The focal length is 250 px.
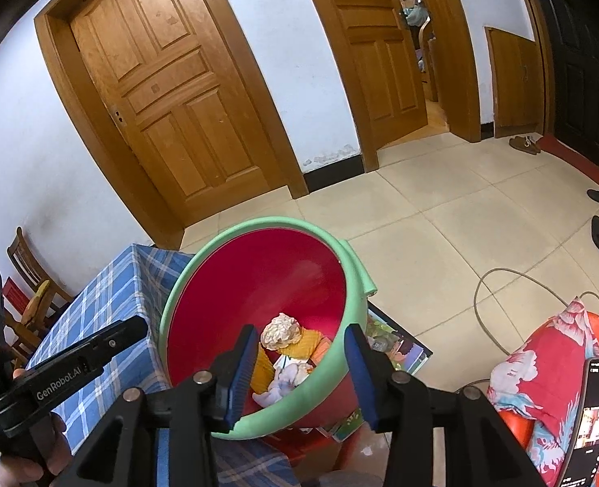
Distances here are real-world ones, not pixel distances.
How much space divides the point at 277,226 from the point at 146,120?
139.9cm

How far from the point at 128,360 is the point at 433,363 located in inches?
27.13

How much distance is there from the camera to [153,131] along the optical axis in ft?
3.881

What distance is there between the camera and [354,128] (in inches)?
47.62

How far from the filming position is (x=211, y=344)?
1.060ft

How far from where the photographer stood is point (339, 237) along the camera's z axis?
41.66 inches

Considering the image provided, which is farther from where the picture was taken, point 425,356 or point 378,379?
point 425,356

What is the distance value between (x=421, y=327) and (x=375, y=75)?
4.947 ft

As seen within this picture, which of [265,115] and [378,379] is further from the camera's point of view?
[265,115]

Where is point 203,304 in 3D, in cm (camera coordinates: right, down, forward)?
(-13.3, 8.2, 32.0)

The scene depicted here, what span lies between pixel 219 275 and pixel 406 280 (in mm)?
663

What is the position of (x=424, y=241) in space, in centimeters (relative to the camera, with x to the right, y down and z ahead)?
(48.3, -1.8, 88.0)

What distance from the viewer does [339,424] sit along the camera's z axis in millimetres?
322

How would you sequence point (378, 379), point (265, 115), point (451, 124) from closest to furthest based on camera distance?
point (378, 379) < point (265, 115) < point (451, 124)

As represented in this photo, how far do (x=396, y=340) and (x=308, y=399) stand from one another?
0.306m

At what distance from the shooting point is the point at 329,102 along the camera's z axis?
110.0cm

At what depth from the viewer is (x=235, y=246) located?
0.321m

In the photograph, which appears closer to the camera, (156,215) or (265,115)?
(265,115)

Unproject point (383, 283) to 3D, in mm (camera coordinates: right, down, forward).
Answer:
(288, 134, 810)

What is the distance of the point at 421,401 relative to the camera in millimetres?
56

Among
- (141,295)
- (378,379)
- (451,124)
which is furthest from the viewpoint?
(451,124)

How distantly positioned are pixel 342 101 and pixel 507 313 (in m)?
1.160

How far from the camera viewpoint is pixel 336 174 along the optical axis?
4.432ft
